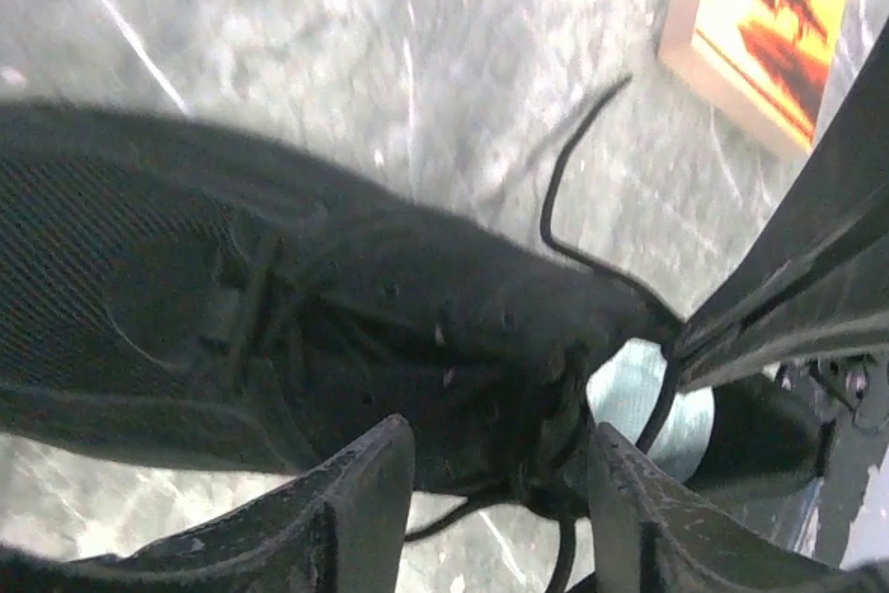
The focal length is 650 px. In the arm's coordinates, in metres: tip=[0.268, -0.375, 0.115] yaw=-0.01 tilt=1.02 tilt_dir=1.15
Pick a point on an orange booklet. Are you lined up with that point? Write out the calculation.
Orange booklet: pixel (747, 35)
Where the gripper would land, going straight down: (470, 423)
Error right in the picture ~ 0.187 m
Error up in the picture ~ 0.178 m
Picture right, in the arm's axes = (cos(yaw), sin(yaw)) = (cos(-0.01), sin(-0.01)) = (1.000, -0.010)
Picture up, in the arm's axes = (-sin(yaw), cos(yaw)) = (0.010, 1.000)
Move = error right * picture right + error up * picture up = 0.187 * (1.000, -0.010) + 0.178 * (0.010, 1.000) = (0.189, 0.176) m
Goal = tip + move = (0.268, -0.375) + (0.189, 0.176) = (0.457, -0.199) m
Length of the move = sqrt(0.189**2 + 0.176**2) = 0.258 m
Lined up (within 0.02 m)? 0.258 >= 0.02, so no
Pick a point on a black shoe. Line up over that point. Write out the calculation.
Black shoe: pixel (178, 302)
Where the gripper would land, going straight down: (470, 423)
Error right in the picture ~ -0.063 m
Error up in the picture ~ 0.027 m
Picture right, in the arm's axes = (cos(yaw), sin(yaw)) = (cos(-0.01), sin(-0.01)) = (1.000, -0.010)
Picture up, in the arm's axes = (-sin(yaw), cos(yaw)) = (0.010, 1.000)
Move = error right * picture right + error up * picture up = -0.063 * (1.000, -0.010) + 0.027 * (0.010, 1.000) = (-0.063, 0.028) m
Goal = tip + move = (0.268, -0.375) + (-0.063, 0.028) = (0.205, -0.347) m
Length of the move = sqrt((-0.063)**2 + 0.028**2) = 0.069 m
Lined up before the move (within 0.02 m)? 0.069 >= 0.02, so no
